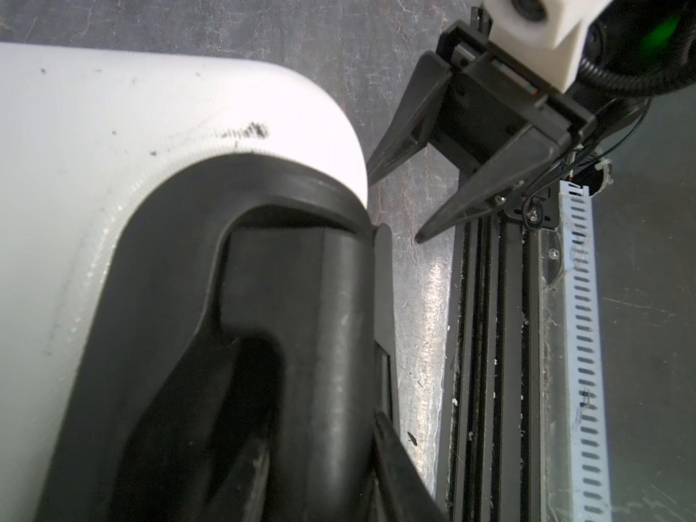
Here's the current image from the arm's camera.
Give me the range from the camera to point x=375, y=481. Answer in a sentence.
The camera's distance to point x=375, y=481 comes out to 7.0 cm.
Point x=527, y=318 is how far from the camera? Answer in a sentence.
In camera coordinates, point x=527, y=318 has a depth of 36.3 cm.
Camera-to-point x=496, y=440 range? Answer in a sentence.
From the lens, point x=496, y=440 is about 32.4 cm away.
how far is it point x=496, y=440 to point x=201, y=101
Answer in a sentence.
Between point x=496, y=440 and point x=201, y=101, the distance is 38.4 cm.
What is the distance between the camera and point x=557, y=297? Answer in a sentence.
Relative to the camera, point x=557, y=297 sits at a depth of 37.1 cm.
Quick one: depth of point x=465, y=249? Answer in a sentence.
The distance from the camera to point x=465, y=249 is 37.7 cm.
